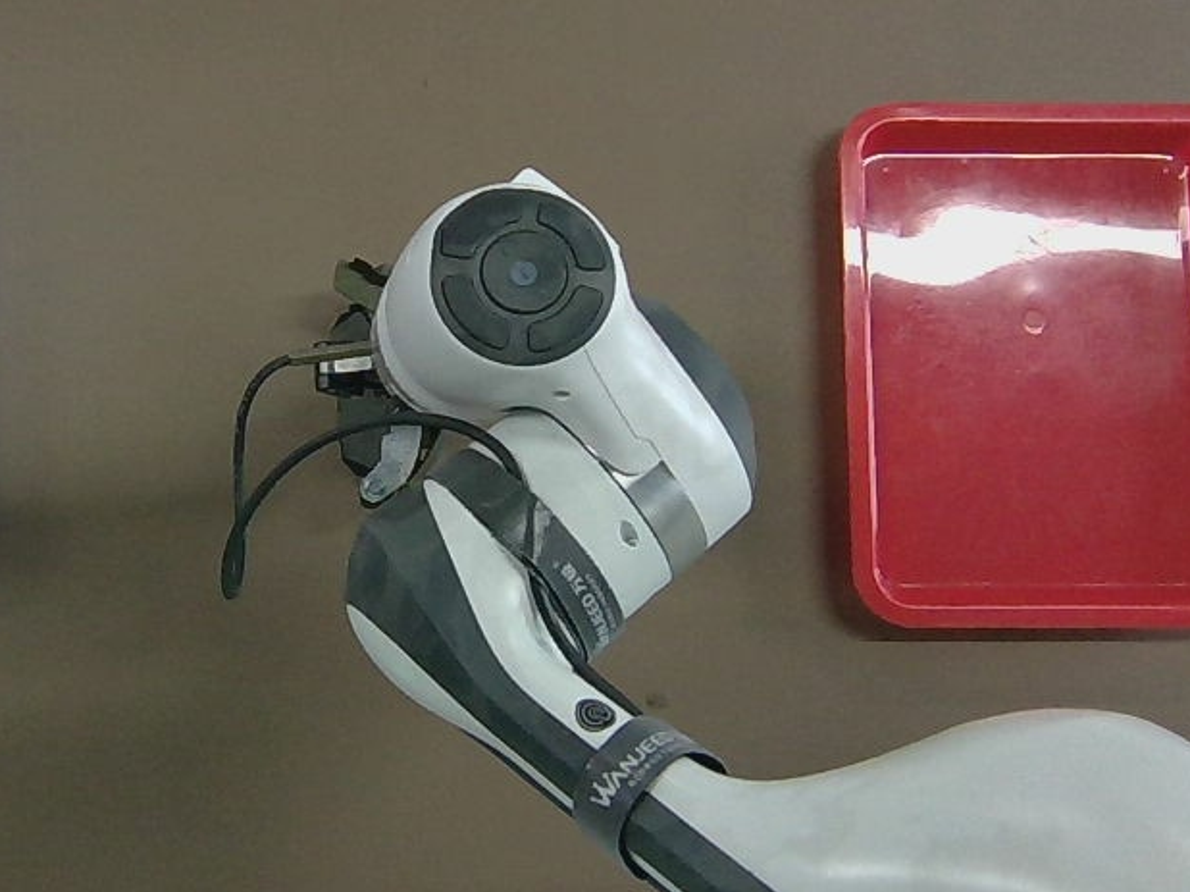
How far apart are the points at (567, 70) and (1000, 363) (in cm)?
34.0
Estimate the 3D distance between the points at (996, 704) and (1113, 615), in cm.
9.0
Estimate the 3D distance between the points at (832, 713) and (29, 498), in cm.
53.1
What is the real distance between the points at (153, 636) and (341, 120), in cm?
35.9
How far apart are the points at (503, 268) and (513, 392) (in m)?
0.048
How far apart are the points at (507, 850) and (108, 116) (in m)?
0.539
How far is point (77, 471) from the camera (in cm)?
85.0
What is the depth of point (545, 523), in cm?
50.0
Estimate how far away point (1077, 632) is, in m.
0.830
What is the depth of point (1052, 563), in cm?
84.2
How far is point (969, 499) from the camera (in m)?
0.846
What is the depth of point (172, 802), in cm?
83.0
